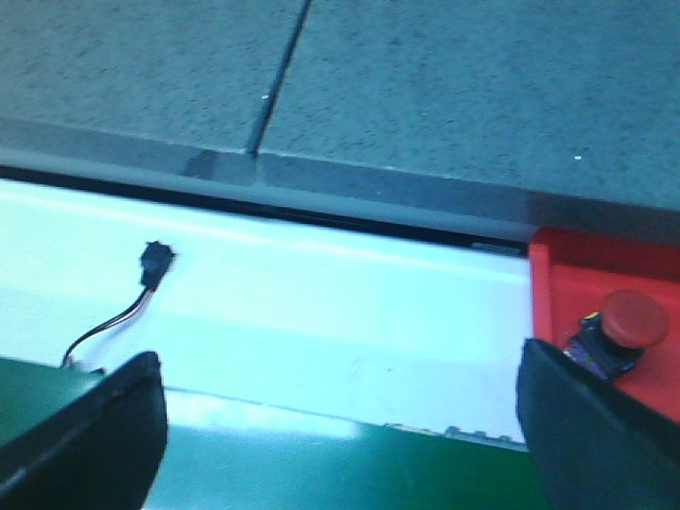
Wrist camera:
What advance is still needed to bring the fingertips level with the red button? Something like 17.3 centimeters.
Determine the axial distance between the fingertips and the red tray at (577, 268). Around 27.7 centimeters to go.
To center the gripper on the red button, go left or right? For the red button, it's right.
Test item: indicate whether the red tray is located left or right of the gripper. right
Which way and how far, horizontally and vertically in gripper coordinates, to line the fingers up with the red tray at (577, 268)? The gripper should go 18.7 centimeters right and 9.1 centimeters down.
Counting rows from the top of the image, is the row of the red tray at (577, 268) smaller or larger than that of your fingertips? The row number is smaller for the red tray at (577, 268).
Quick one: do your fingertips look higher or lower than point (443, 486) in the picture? In the picture, the fingertips appear higher than point (443, 486).
